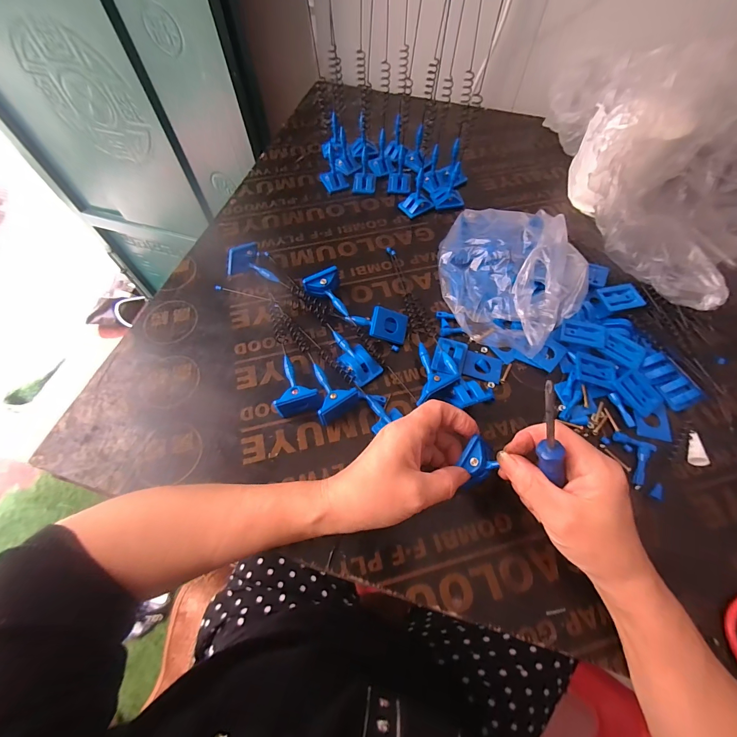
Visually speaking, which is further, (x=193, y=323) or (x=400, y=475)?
(x=193, y=323)

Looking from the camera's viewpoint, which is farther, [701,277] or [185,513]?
[701,277]

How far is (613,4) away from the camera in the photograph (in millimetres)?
547

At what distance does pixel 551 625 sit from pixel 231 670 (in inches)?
9.92

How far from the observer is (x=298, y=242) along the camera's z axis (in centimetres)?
47.3

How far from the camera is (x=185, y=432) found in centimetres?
34.4

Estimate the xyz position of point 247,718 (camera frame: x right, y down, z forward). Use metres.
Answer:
(-0.076, 0.218, 0.211)

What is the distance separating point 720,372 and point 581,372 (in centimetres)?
16.3

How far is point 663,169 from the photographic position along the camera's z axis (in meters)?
0.41

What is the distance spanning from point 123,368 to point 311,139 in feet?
1.61

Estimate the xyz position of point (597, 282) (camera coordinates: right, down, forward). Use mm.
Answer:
(281, -105, 416)

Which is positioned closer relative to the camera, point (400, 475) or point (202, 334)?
point (400, 475)

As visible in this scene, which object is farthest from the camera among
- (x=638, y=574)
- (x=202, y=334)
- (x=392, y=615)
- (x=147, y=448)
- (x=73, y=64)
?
(x=73, y=64)

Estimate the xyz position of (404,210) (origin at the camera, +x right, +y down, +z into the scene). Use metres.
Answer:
(0.053, -0.233, 0.498)

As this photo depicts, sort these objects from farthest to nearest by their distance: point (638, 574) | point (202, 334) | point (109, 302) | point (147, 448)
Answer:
point (109, 302) → point (202, 334) → point (147, 448) → point (638, 574)

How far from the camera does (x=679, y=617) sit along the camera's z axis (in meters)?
0.22

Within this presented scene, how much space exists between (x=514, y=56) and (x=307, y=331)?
61.9 cm

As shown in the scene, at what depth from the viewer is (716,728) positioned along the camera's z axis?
20.7cm

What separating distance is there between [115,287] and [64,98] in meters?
0.88

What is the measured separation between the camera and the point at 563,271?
0.39 metres

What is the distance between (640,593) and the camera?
22.4 centimetres

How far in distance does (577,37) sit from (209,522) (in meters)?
0.90

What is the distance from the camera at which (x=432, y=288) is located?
1.428ft
